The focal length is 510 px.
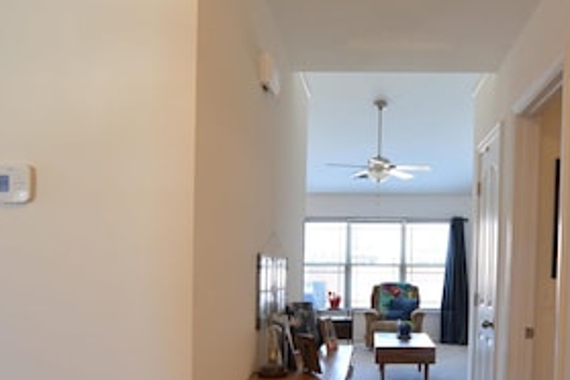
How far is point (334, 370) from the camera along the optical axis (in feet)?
7.40

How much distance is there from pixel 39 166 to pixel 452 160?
6051 millimetres

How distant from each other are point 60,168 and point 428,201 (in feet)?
25.4

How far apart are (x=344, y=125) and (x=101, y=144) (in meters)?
4.37

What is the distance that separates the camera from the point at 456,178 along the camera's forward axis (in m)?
7.82

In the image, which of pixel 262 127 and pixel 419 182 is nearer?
pixel 262 127

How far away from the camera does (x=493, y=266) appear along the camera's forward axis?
295 cm

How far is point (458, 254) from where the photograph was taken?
27.1ft

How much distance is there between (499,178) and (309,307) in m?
1.35

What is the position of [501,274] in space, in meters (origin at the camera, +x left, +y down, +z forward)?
(-1.26, 0.49, 2.74)

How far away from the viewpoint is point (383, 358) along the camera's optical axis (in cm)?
501

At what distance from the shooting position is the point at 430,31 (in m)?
2.68

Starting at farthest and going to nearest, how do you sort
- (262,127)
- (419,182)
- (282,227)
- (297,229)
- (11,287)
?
1. (419,182)
2. (297,229)
3. (282,227)
4. (262,127)
5. (11,287)

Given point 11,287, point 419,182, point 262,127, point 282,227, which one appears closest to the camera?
point 11,287

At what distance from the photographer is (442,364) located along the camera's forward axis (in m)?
6.48

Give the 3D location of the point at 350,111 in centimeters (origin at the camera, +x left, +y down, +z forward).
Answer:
(-72, -74, 532)

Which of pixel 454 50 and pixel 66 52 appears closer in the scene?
pixel 66 52

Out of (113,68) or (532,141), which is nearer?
(113,68)

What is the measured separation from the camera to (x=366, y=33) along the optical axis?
9.11ft

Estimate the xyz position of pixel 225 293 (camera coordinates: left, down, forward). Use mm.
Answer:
(195, 382, 1846)

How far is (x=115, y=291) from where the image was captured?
1.55 m

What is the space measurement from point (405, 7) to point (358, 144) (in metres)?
4.04

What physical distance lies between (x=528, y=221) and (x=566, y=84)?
2.93 ft
